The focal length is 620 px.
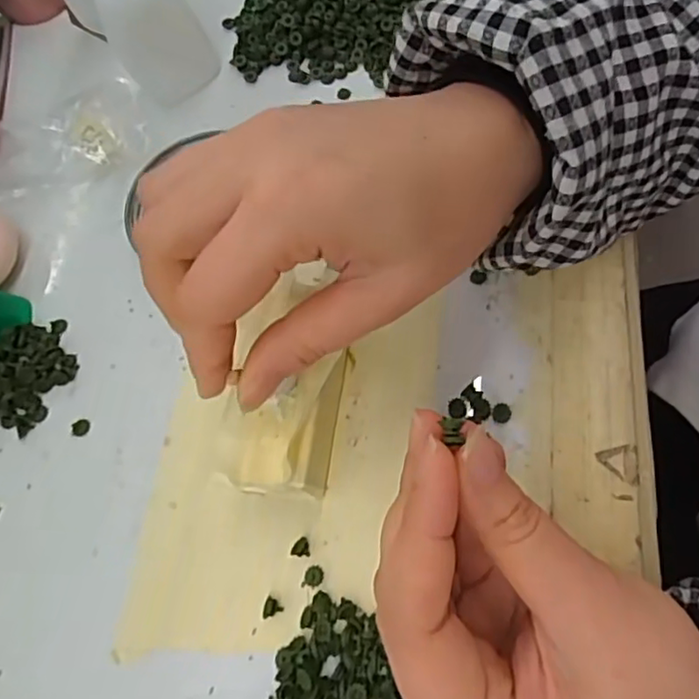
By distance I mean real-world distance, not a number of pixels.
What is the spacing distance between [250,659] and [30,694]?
0.081 meters

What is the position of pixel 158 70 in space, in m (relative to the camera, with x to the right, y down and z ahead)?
(-0.096, -0.144, 0.321)

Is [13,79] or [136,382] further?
[13,79]

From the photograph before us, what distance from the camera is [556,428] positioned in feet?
0.826

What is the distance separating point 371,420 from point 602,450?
9.6 centimetres

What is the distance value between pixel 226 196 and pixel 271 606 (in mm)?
156

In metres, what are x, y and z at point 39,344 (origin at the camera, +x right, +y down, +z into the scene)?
(-0.135, -0.005, 0.305)

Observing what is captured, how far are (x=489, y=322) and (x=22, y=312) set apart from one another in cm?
21.4

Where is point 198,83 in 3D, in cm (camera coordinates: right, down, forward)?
(-7.9, -14.4, 33.5)

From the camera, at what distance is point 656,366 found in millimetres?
389

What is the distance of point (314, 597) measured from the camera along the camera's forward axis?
250 millimetres

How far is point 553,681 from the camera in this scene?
0.527 ft

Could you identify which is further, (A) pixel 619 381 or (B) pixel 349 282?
(A) pixel 619 381

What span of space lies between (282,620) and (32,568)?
0.104 m

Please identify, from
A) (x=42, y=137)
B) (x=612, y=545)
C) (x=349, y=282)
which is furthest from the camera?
(x=42, y=137)

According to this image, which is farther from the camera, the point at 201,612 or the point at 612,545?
the point at 201,612

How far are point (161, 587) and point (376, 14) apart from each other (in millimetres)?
290

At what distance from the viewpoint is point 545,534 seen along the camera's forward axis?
168mm

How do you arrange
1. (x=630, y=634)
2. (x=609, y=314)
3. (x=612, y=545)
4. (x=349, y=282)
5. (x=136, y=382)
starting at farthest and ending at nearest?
(x=136, y=382)
(x=609, y=314)
(x=612, y=545)
(x=349, y=282)
(x=630, y=634)

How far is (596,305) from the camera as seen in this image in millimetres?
262

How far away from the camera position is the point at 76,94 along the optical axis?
13.83 inches

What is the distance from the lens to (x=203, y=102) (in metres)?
0.336

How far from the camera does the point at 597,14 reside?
17.3 cm
